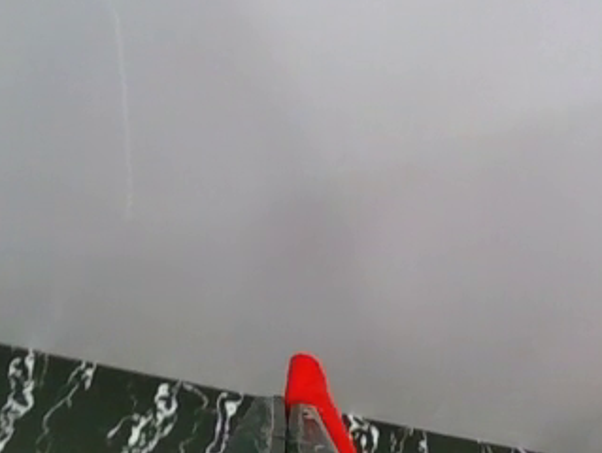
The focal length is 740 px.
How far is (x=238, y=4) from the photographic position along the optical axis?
22.34 inches

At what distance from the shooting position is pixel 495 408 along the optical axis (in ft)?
2.841

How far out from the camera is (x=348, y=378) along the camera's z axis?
84.0 cm

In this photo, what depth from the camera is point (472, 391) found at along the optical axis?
0.846 meters

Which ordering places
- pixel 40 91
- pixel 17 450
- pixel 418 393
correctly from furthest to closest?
pixel 418 393 > pixel 17 450 > pixel 40 91

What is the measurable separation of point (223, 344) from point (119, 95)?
31.2 centimetres

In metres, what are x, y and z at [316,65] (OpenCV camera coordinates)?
(0.012, -0.124, 0.595)

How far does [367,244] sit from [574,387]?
0.331 m

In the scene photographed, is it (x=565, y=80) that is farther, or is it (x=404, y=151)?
(x=404, y=151)

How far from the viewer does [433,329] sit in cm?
78.2

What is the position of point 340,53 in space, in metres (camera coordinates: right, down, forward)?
(0.030, -0.131, 0.589)

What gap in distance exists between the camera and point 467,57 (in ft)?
1.925

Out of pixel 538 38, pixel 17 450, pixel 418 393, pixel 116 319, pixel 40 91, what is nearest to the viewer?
pixel 538 38

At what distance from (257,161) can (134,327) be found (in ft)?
0.864

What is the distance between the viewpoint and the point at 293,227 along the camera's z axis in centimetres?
69.9

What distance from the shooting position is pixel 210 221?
0.699 meters

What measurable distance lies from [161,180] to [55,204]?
4.26 inches

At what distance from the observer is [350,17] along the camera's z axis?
0.571 m

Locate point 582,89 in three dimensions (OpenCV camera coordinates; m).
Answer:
(0.223, -0.107, 0.601)

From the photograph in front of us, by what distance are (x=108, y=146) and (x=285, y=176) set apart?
156 millimetres

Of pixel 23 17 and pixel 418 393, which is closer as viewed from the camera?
pixel 23 17

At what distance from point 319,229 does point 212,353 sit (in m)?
0.221

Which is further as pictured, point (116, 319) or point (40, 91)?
point (116, 319)
